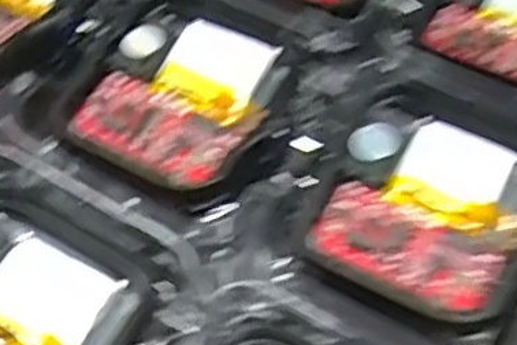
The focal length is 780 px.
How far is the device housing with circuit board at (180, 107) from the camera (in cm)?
15.0
